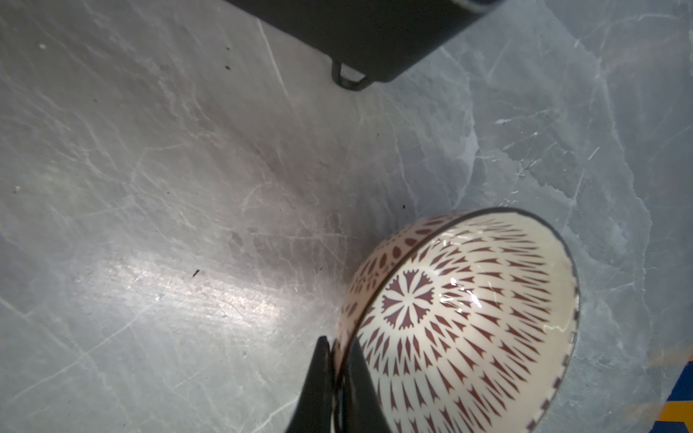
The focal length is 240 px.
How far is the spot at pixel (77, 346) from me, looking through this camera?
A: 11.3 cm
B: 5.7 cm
A
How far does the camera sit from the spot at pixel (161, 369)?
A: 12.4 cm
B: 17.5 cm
A
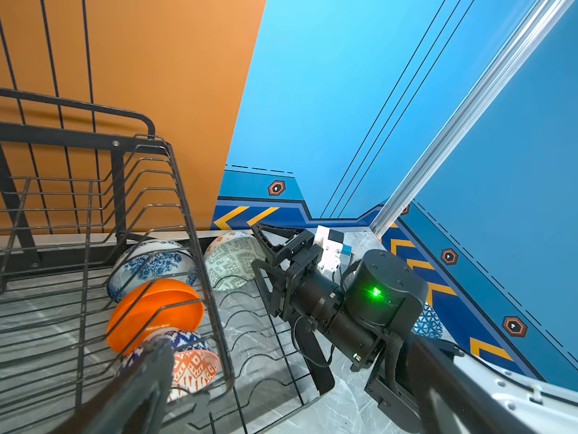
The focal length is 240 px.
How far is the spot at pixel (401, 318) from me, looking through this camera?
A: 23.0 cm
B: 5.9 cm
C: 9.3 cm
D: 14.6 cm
A
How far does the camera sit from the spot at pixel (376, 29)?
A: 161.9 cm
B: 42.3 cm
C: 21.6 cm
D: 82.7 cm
B
